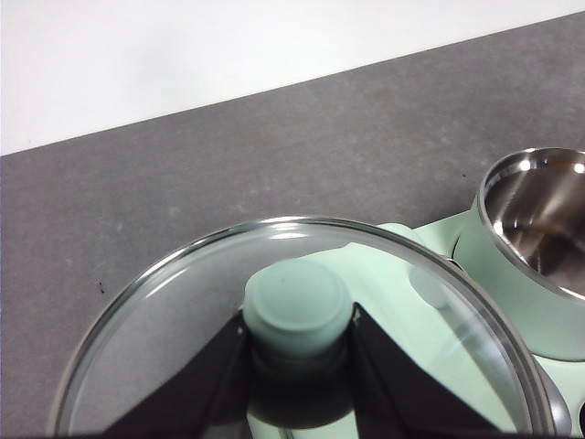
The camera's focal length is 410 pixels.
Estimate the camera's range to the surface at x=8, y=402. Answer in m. 0.370 m.
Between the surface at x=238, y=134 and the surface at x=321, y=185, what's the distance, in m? Straight line: 0.162 m.
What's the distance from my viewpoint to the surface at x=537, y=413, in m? The depth is 0.134 m.
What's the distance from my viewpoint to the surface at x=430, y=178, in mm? It's 541 mm away.
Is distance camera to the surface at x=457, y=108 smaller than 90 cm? Yes.
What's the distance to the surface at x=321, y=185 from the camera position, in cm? Roughly 53.9 cm.
